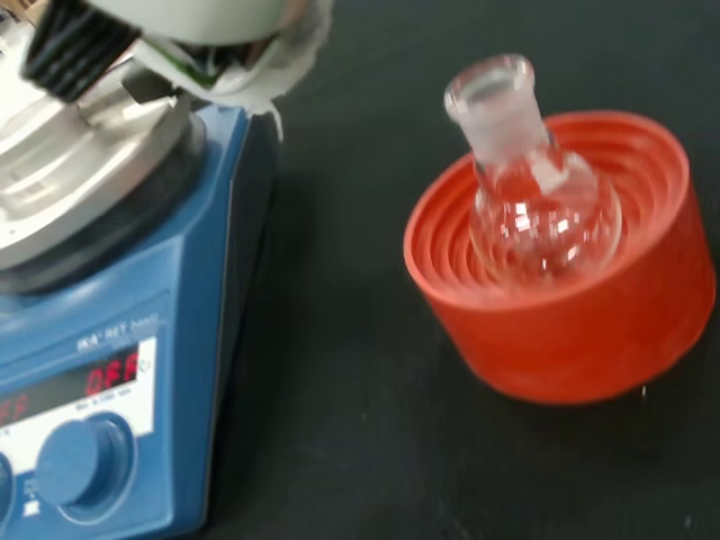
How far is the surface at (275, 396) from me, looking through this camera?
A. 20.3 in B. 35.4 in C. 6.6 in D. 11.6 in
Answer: D
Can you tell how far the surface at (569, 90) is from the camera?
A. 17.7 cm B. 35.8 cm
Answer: B
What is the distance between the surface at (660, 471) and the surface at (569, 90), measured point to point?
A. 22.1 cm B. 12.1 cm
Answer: A
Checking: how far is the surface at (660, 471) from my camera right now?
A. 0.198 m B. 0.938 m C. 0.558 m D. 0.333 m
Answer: A
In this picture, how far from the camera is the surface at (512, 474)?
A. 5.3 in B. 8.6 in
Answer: B
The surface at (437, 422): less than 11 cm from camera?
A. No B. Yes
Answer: A
